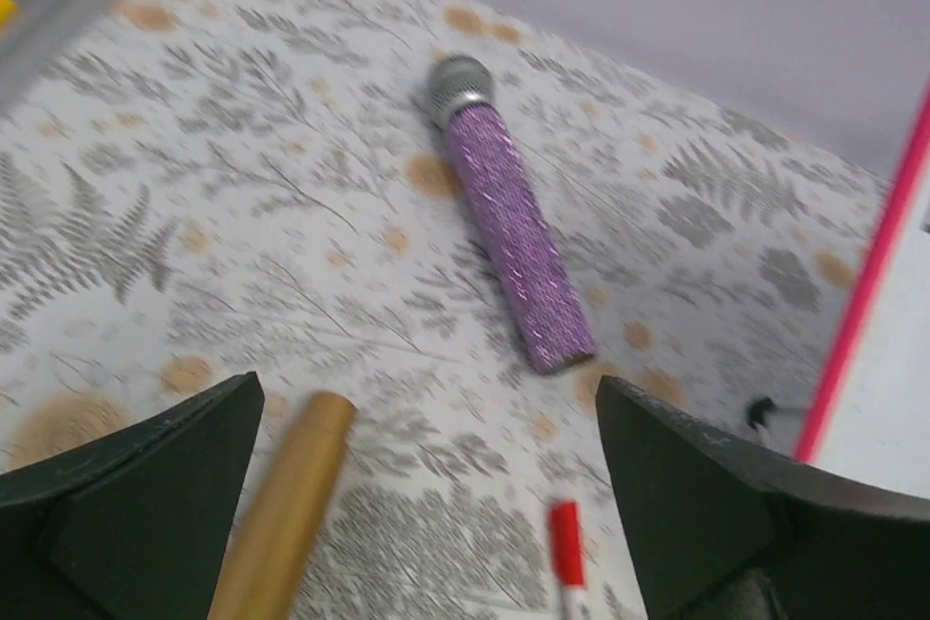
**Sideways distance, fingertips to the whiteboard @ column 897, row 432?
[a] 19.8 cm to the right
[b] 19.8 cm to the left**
[a] 19.8 cm to the right

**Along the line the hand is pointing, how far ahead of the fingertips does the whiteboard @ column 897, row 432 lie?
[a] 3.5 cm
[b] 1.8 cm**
[a] 3.5 cm

